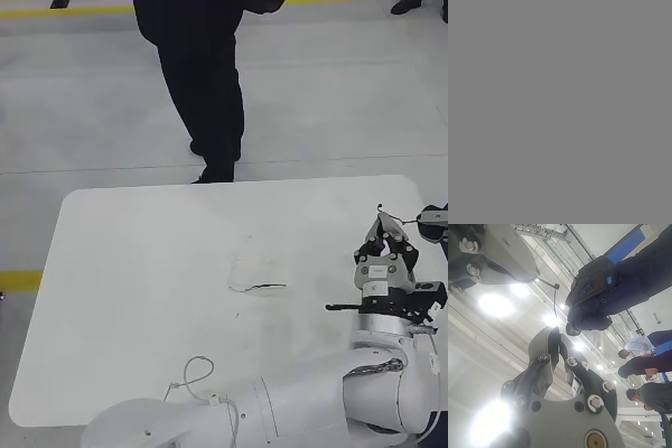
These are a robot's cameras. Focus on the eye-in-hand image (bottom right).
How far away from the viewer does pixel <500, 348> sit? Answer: 380.0 centimetres
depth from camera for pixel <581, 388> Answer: 7.6 centimetres
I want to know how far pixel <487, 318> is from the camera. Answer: 373.3 centimetres
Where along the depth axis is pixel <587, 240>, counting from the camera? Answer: 223.9 centimetres
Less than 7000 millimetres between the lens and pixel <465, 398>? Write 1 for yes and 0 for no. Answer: 1
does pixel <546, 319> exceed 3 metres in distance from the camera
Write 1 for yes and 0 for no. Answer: 1
